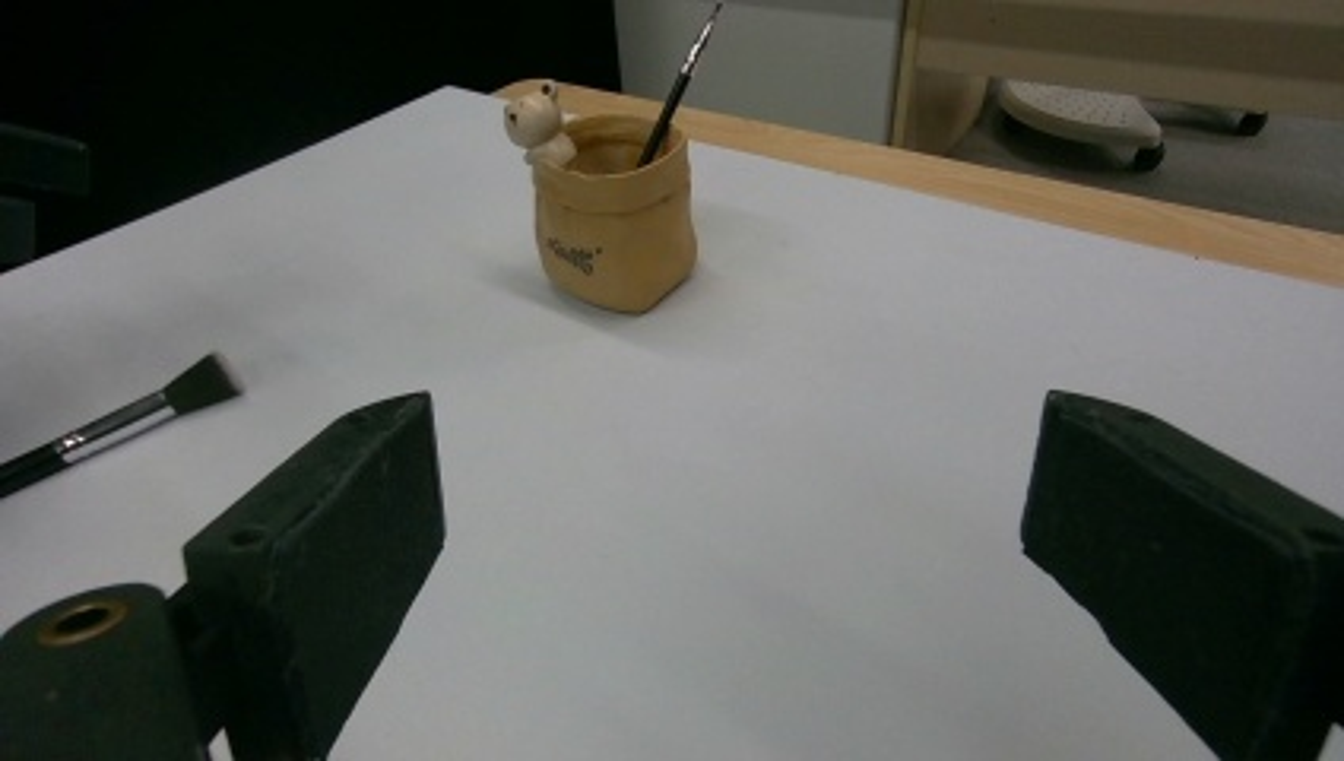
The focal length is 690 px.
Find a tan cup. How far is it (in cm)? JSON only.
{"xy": [613, 207], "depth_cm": 31.1}
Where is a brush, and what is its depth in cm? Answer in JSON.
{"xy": [204, 388], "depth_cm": 32.6}
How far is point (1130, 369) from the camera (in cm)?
29.1
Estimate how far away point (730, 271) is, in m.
0.374
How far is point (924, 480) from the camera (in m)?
0.257
